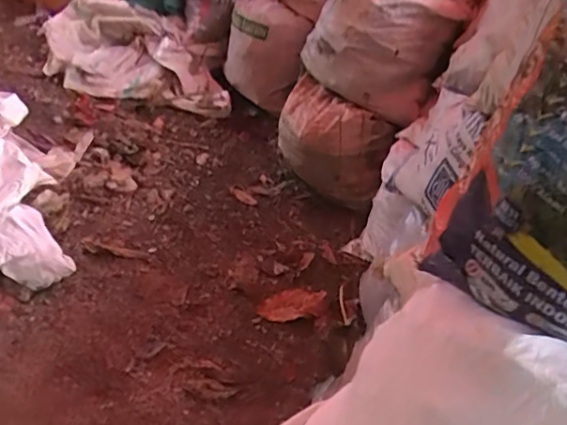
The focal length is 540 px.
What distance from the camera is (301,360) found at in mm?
1123

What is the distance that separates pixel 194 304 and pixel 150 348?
0.480 ft

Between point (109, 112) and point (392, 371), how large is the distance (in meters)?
1.372

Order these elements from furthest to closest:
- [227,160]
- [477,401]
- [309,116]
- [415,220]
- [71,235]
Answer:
[227,160] → [309,116] → [71,235] → [415,220] → [477,401]

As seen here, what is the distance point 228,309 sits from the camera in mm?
1215

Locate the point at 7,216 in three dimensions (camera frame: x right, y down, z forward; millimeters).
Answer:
(-544, 7, 1102)

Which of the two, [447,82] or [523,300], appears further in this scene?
[447,82]

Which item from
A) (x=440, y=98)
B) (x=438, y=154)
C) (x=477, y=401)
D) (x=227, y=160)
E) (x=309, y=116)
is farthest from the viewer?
(x=227, y=160)

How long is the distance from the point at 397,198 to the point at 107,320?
2.274 ft

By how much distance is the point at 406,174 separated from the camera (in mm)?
1066

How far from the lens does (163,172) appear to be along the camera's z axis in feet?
4.974

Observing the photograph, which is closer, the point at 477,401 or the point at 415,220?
the point at 477,401

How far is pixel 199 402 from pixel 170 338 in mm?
166

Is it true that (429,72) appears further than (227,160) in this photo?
No

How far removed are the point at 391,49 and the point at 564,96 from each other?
0.928 metres

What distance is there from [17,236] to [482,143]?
3.172ft

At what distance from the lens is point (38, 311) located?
3.733 ft

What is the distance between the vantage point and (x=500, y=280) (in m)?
0.447

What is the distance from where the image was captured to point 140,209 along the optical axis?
1401 millimetres

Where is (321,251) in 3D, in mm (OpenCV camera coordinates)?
(97, 100, 1368)

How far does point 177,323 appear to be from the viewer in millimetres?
1160

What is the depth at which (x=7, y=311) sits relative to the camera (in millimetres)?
1122

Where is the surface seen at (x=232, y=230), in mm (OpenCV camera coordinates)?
(-131, 46, 1403)
